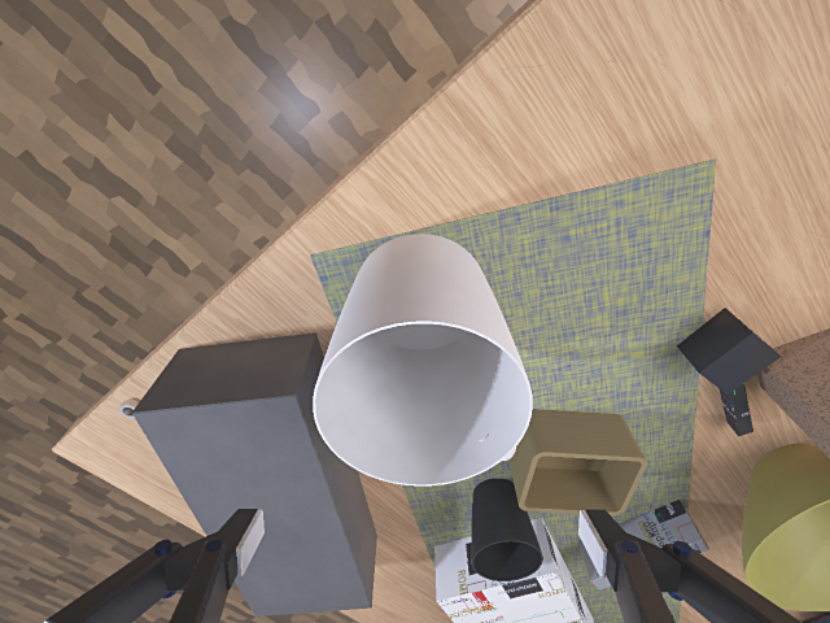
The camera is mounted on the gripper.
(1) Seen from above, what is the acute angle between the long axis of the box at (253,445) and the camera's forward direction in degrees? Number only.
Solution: 8
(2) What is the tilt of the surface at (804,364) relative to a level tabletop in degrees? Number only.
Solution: 90
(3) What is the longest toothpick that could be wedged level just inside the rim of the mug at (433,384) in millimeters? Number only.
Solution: 96
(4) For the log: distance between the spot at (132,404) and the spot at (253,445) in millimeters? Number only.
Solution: 128
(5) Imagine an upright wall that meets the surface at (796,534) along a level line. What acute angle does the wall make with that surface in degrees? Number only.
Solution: 35
